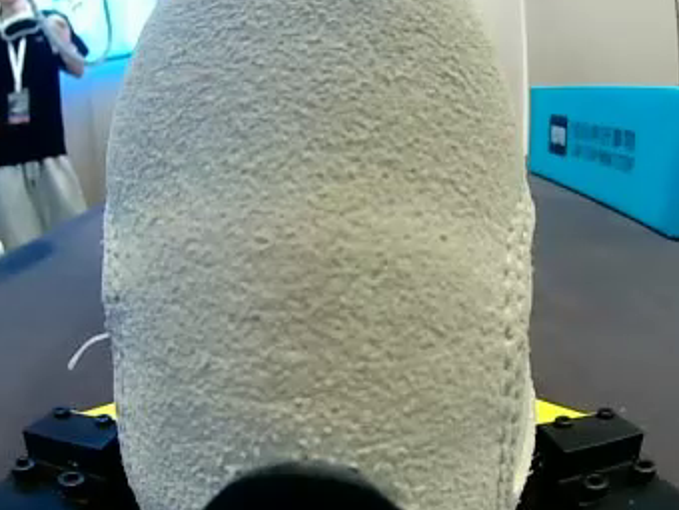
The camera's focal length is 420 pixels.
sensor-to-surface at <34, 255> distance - 315 mm
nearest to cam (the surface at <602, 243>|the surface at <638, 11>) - the surface at <602, 243>
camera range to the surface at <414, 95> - 52 mm
